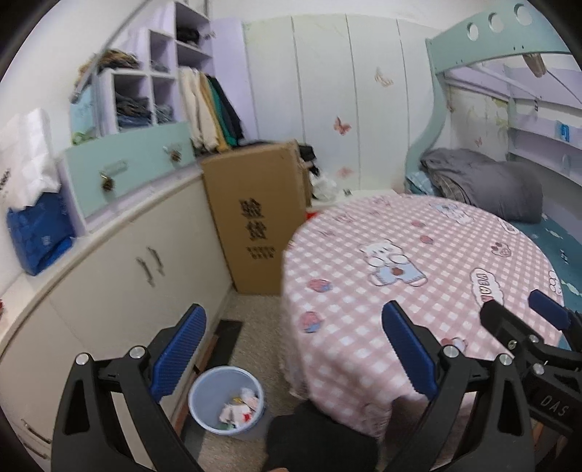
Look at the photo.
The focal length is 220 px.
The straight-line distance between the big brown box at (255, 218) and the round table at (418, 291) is 35.3 in.
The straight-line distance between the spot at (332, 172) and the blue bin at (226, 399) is 60.8 in.
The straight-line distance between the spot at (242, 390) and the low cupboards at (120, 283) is 22.1 in.
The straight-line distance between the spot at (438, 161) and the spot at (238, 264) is 56.6 in.
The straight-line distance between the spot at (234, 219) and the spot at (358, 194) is 34.3 in.
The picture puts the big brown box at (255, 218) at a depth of 41.8 in.
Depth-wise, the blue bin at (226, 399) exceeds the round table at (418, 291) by 16.3 in.
